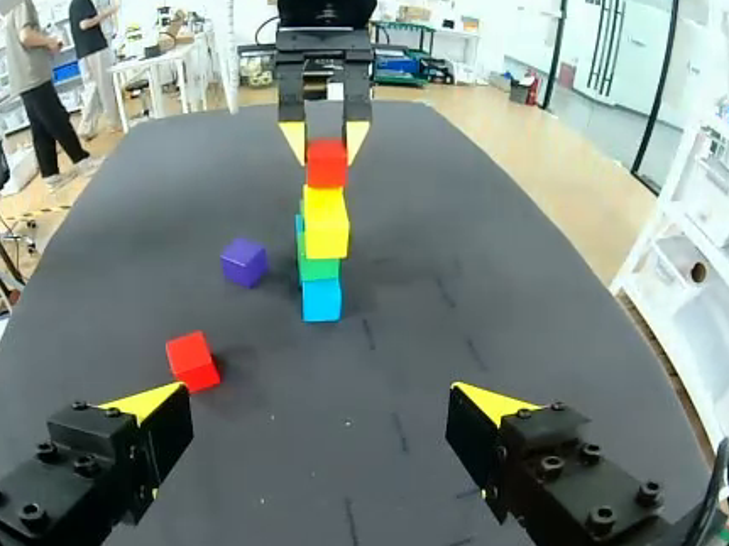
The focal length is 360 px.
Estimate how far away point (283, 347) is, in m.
0.278
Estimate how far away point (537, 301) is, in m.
0.317
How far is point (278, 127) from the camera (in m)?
0.622
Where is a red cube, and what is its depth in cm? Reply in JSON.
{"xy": [188, 352], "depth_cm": 23.5}
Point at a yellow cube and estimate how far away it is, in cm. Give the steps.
Pixel: (323, 203)
Edges: (305, 223), (347, 221)
Size in pixels = √((347 - 305)² + (223 - 221)²) = 42 px
Physical size ≈ 3.0 cm
Depth = focal length × physical size / size in pixels = 360 × 3.0 / 42 = 25.7 cm
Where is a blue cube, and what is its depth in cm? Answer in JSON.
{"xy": [323, 296], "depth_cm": 28.6}
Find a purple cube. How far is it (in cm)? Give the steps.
Pixel: (244, 259)
Edges: (223, 252), (264, 272)
Size in pixels = √((264 - 223)² + (272 - 252)²) = 46 px
Physical size ≈ 4.2 cm
Depth = focal length × physical size / size in pixels = 360 × 4.2 / 46 = 32.9 cm
